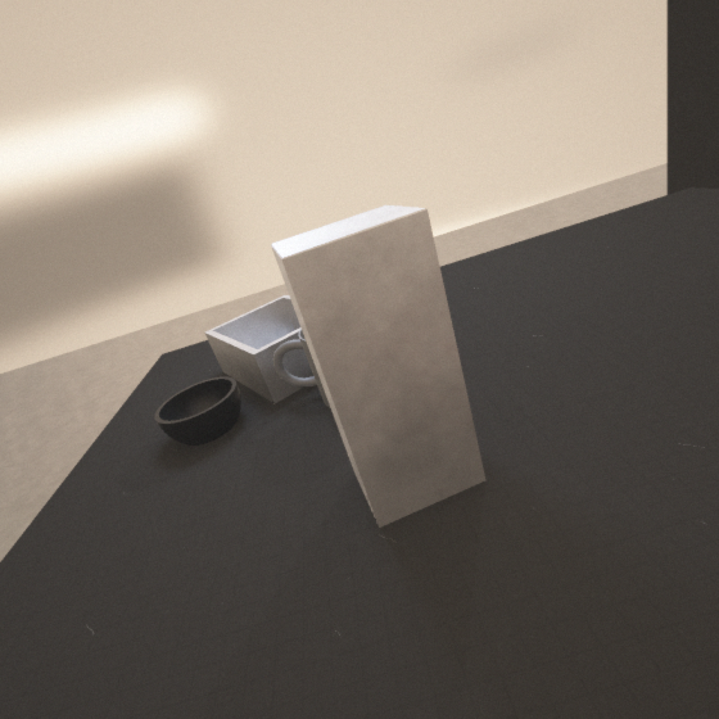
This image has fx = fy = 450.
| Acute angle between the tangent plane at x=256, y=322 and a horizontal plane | 90° |
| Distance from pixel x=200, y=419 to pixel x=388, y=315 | 27.1cm |
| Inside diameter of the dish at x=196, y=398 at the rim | 7.9cm |
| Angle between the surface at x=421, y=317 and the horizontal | 90° |
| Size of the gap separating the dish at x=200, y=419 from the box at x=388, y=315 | 16.7cm |
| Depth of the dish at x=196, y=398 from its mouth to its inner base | 3.4cm |
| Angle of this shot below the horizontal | 24° |
